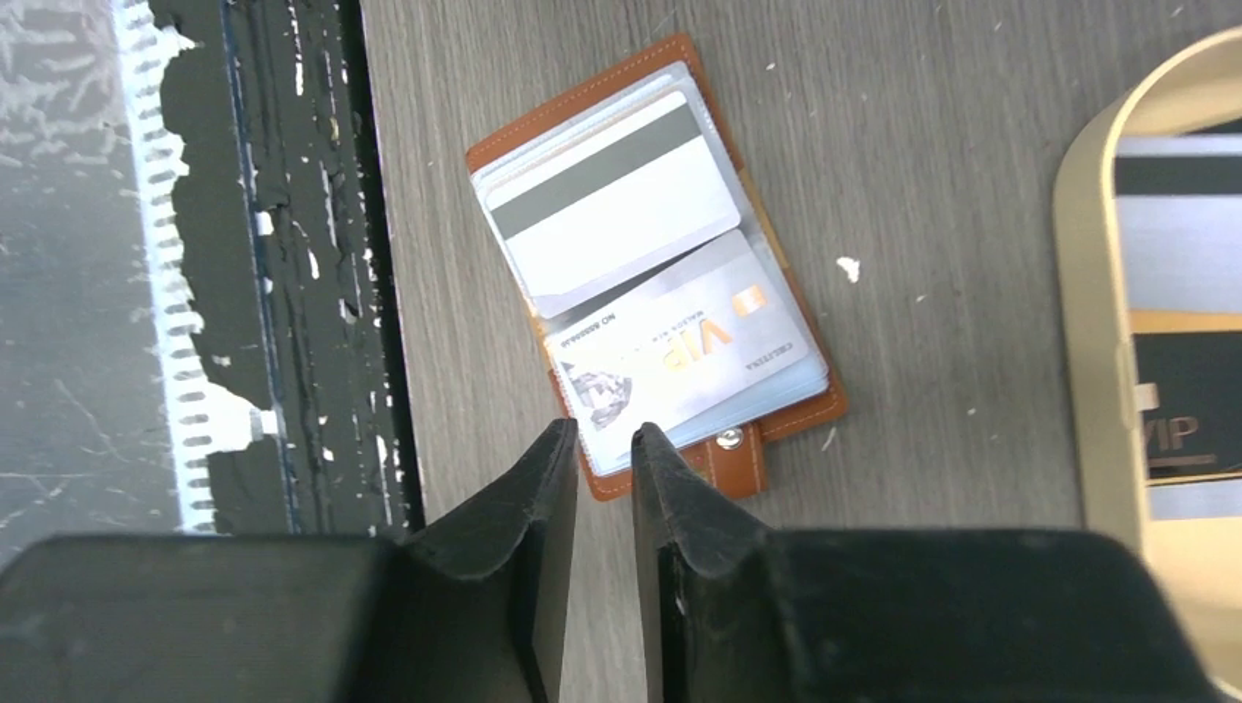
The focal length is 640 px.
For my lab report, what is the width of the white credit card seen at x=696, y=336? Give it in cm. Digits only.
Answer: 5.2
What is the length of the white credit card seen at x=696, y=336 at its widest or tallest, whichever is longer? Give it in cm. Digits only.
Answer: 9.0
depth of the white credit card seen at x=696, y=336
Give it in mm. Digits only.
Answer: 236
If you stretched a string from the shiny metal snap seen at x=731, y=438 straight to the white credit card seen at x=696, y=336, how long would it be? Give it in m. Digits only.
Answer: 0.040
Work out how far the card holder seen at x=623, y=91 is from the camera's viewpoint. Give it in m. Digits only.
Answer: 0.237
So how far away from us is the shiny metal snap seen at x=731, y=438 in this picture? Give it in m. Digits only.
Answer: 0.233
